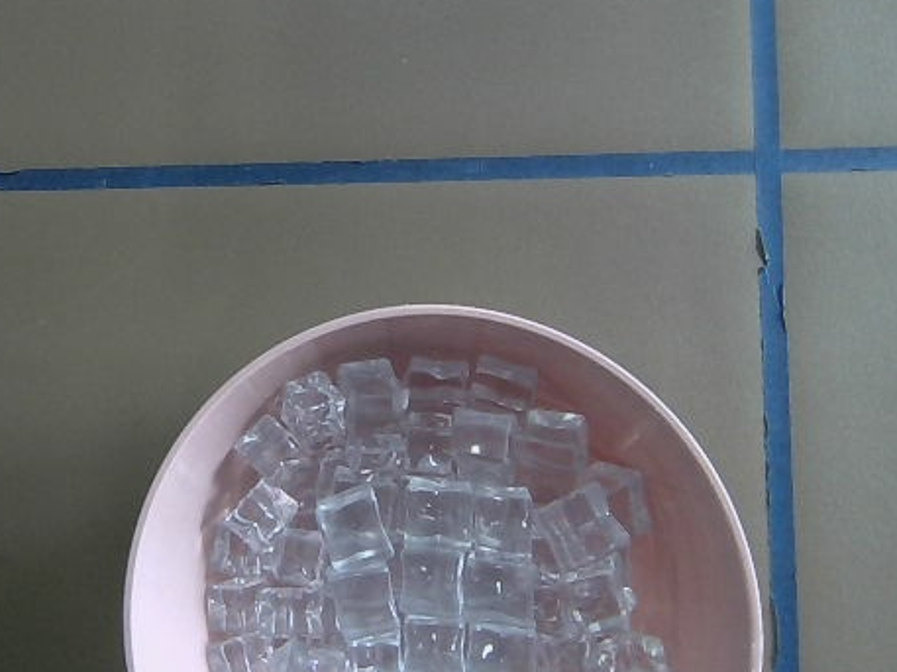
**gripper aperture needed for the ice at pixel [350, 521]?**
2.2 centimetres

**Say how far the round pink bowl at pixel [691, 566] is from the ice at pixel [350, 521].**
12.0 centimetres

**Please tell me the depth of the ice at pixel [350, 521] as seen from the camera.**
33.7 centimetres

